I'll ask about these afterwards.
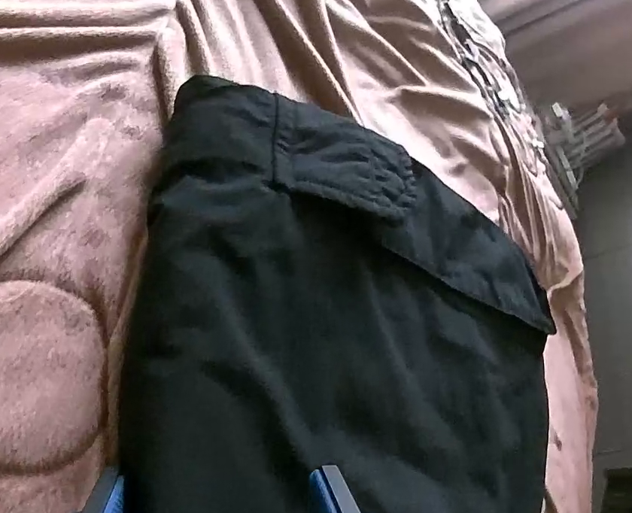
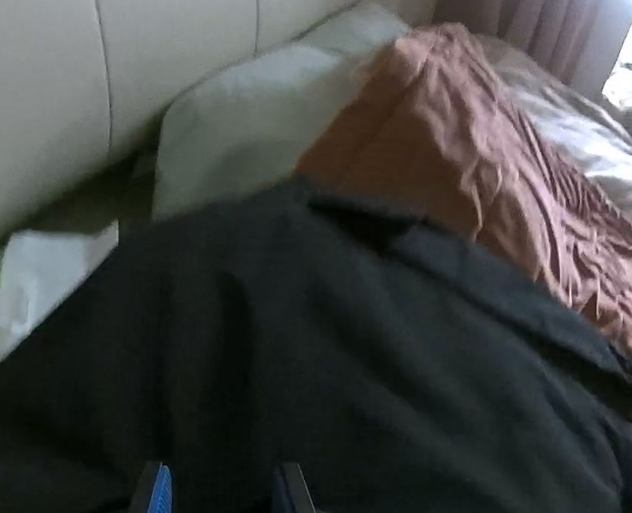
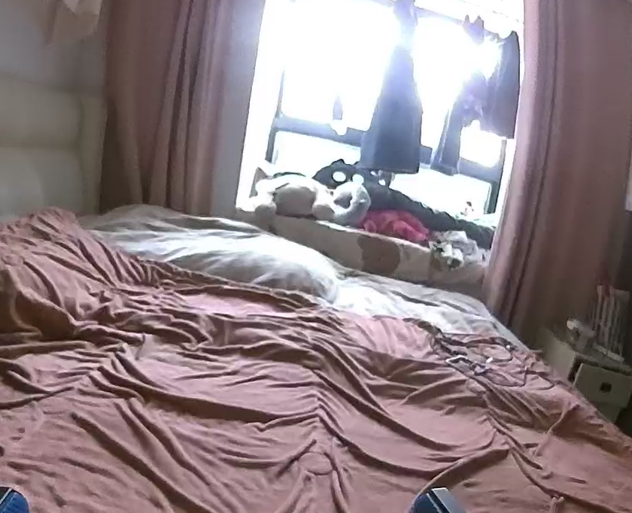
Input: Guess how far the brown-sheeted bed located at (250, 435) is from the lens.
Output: about 24.2 inches
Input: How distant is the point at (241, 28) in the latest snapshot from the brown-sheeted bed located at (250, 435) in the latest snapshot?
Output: about 68.8 inches
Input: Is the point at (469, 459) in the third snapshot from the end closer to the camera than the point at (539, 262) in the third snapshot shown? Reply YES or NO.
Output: YES
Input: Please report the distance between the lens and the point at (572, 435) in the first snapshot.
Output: about 20.2 inches
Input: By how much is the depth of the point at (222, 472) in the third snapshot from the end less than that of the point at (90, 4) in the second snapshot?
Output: 6.2 inches
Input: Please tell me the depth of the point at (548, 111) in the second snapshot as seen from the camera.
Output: about 36.0 inches
